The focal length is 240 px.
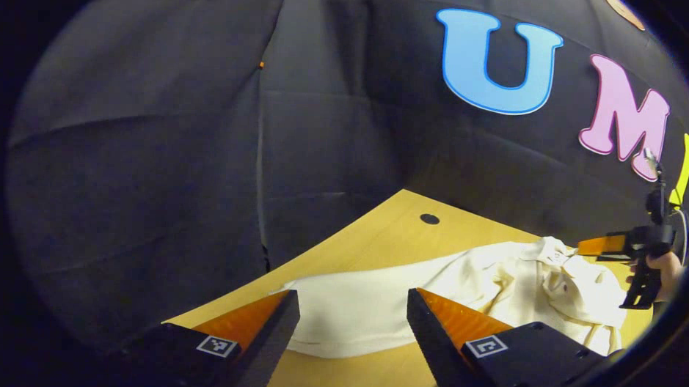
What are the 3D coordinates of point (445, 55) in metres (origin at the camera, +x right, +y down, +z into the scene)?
(0.253, -0.398, 0.459)

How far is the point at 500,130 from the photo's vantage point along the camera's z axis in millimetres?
473

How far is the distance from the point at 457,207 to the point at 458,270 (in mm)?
327

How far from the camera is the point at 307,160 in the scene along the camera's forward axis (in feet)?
2.35

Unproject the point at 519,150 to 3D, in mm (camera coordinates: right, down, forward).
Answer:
(444, -119, 465)

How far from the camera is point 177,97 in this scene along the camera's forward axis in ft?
1.30

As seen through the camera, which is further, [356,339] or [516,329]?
[356,339]

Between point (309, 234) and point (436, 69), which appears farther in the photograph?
point (309, 234)

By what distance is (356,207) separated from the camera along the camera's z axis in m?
0.84

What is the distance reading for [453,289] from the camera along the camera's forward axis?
337 millimetres

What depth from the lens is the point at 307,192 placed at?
0.77 m

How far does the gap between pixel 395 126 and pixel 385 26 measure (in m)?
0.35

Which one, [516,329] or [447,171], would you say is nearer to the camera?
[516,329]

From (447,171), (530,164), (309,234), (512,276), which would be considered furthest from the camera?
(309,234)

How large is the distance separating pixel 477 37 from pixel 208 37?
663mm

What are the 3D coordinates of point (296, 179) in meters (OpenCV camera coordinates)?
(-0.154, -0.048, 0.731)

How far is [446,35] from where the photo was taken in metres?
0.43

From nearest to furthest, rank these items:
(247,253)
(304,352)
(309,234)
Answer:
1. (304,352)
2. (247,253)
3. (309,234)

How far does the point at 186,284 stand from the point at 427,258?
0.68m

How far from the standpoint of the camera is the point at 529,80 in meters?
0.36

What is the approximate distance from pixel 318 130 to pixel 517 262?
2.221ft

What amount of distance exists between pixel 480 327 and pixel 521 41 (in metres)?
0.65

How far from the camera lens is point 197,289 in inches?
22.83
